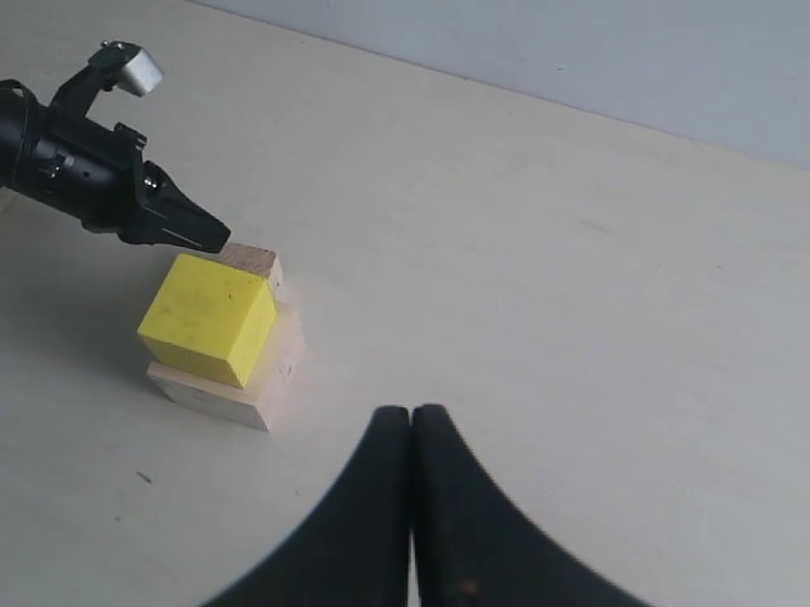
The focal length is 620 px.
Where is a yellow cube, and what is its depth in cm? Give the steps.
Location: (209, 319)
Endpoints: (153, 300), (266, 338)
Span in pixels = √((266 − 153)² + (338 − 300)²) = 119 px
True span ≈ 8.0 cm
Depth = focal length × true span / span in pixels = 620 × 8.0 / 119 = 41.7 cm
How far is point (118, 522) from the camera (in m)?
0.465
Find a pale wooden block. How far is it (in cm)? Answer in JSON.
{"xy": [251, 405], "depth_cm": 43.4}
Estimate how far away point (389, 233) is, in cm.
59.2
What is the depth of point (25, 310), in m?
0.539
